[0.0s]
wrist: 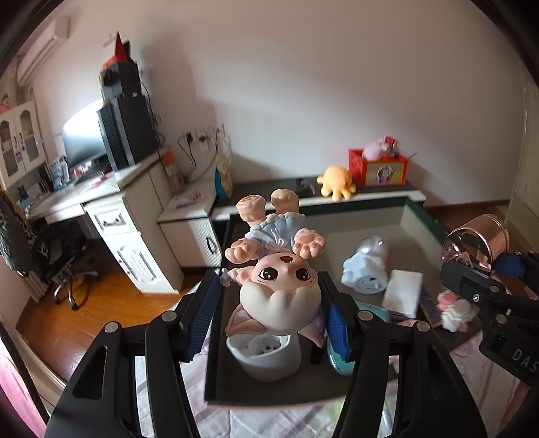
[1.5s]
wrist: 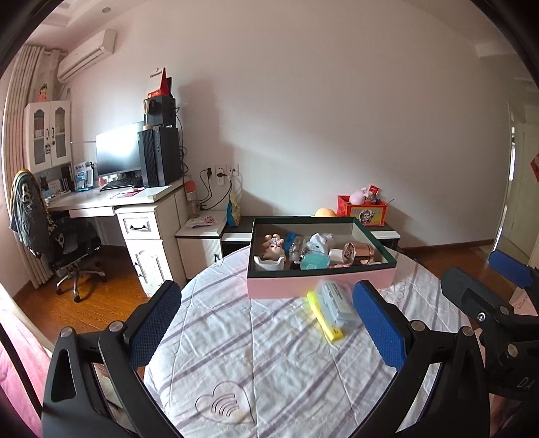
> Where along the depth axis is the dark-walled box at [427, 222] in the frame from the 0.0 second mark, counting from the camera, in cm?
22.2 centimetres.
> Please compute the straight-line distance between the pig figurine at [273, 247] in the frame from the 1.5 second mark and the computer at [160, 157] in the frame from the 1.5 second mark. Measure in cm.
100.7 centimetres.
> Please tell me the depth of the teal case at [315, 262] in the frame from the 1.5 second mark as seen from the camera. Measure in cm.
38.1 centimetres.
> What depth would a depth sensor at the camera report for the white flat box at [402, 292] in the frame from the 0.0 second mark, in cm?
16.6 centimetres.
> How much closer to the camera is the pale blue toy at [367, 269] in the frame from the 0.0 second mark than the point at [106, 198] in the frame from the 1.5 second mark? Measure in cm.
85.4 centimetres.
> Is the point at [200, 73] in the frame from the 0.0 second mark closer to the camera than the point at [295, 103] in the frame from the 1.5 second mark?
Yep.
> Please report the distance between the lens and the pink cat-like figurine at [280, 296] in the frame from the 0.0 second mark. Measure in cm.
8.3 centimetres.
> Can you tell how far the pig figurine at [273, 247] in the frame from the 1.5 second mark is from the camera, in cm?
42.5 centimetres.
